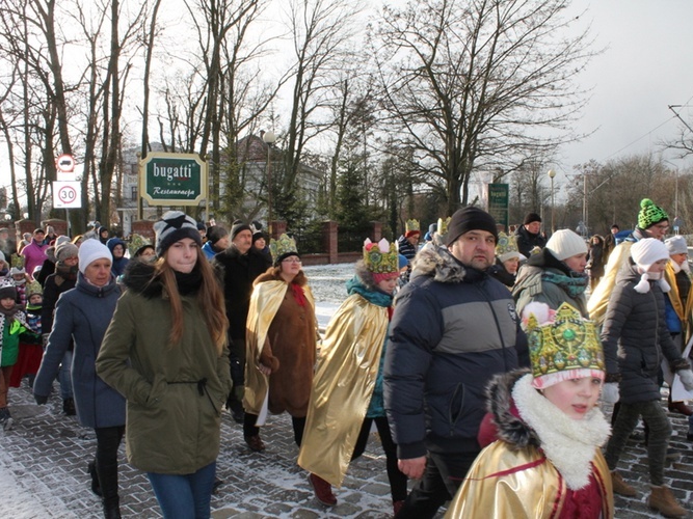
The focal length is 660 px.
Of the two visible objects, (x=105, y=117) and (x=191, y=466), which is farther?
(x=105, y=117)

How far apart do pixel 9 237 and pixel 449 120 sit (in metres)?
15.4

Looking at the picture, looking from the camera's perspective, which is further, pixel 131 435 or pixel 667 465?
pixel 667 465

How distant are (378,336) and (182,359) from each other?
1.73m

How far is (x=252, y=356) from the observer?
5.52 m

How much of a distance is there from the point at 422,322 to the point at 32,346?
5988mm

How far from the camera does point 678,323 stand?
6.14 metres

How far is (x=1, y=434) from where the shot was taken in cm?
649

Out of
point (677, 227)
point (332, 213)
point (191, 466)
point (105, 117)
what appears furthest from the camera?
point (677, 227)

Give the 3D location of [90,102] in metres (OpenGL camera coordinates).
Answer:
(-9.58, 5.90, -24.68)

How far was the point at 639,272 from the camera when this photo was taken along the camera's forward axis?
4.67 metres

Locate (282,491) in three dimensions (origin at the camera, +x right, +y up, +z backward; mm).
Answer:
(-475, -1713, -4870)

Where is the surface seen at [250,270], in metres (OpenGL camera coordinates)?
(-0.94, -0.11, -6.51)

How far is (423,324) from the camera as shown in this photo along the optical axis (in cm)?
307

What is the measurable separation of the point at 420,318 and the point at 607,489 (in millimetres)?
1060

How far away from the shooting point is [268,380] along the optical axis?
5451mm

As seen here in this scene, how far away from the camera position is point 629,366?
462 cm

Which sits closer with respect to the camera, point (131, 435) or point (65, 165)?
point (131, 435)

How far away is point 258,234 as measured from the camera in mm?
6788

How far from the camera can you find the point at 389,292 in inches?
185

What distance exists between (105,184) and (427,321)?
2111 centimetres

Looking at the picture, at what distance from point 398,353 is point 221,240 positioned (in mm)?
5094

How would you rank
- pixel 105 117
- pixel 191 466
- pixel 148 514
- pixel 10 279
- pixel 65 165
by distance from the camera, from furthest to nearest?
pixel 105 117 → pixel 65 165 → pixel 10 279 → pixel 148 514 → pixel 191 466
